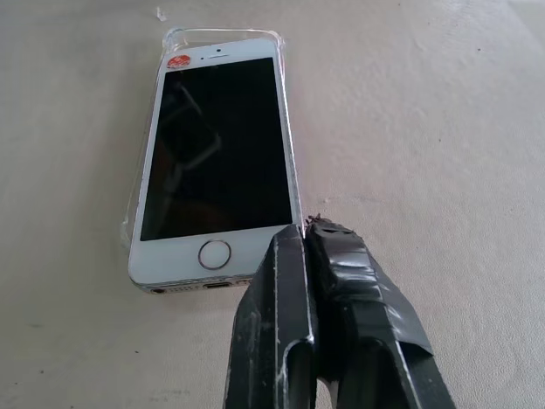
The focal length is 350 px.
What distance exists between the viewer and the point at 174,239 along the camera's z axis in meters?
0.12

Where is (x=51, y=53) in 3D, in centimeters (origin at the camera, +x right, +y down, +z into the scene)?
(-12.5, -8.5, 19.2)

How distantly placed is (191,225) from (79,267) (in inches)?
1.88

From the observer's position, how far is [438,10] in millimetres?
197

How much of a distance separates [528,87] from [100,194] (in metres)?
0.20

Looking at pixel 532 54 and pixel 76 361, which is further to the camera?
pixel 532 54

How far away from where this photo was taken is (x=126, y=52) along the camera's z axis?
0.19 meters

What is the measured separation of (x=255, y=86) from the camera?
0.15m

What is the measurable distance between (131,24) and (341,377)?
0.22 metres

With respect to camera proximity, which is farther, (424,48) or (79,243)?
(424,48)

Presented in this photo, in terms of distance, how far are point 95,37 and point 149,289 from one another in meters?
0.16

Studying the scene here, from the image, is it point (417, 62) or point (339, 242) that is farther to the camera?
point (417, 62)

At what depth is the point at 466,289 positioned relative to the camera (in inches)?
4.66

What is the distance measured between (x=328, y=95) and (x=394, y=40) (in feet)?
0.19

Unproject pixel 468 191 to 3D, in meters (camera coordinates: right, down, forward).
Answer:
(0.079, -0.005, 0.138)

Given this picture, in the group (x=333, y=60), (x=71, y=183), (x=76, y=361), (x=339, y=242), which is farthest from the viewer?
(x=333, y=60)

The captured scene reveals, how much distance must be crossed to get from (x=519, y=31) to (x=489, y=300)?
159mm

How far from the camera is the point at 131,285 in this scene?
0.398ft

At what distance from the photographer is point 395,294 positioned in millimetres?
64

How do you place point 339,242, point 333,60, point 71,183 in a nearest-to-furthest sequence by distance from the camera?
point 339,242 < point 71,183 < point 333,60

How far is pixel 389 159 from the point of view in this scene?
0.485 ft

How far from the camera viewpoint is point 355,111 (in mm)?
162

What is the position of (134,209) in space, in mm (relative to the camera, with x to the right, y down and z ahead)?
(-55, 2, 137)
